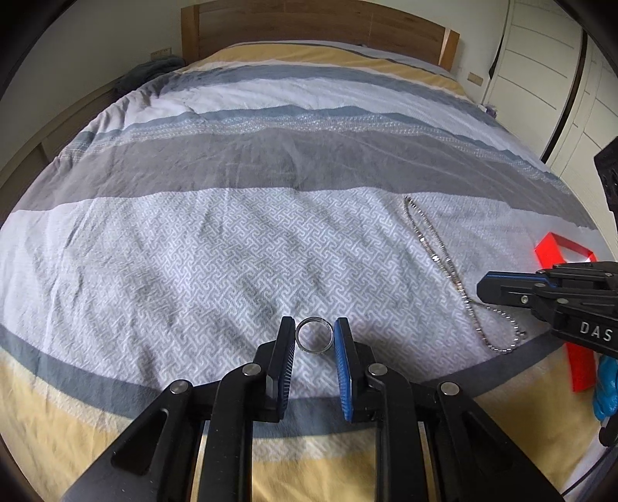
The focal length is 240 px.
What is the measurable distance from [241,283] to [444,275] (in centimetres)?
15.4

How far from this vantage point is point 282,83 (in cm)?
49.6

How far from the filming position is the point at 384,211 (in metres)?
0.206

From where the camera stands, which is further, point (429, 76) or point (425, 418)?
point (429, 76)

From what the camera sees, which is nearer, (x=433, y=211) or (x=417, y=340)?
(x=417, y=340)

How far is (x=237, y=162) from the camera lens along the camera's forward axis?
9.58 inches

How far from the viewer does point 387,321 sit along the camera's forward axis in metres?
0.147

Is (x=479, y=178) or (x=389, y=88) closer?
(x=479, y=178)

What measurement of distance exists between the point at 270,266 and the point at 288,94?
0.449 meters

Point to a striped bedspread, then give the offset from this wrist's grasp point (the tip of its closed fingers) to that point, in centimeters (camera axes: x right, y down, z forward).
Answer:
[232,239], offset (-6.2, -5.2, 4.4)

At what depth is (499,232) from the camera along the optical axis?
215mm

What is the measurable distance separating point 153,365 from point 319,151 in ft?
0.895

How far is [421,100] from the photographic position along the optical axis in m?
0.556

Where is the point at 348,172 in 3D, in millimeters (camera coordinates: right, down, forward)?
(37, -98, 244)

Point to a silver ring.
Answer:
(314, 334)

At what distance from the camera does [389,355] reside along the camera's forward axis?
13.5 cm

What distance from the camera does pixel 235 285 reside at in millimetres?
152

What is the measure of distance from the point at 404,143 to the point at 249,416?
14.39 inches

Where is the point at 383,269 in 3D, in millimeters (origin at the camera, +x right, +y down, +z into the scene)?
(52, 5, 171)
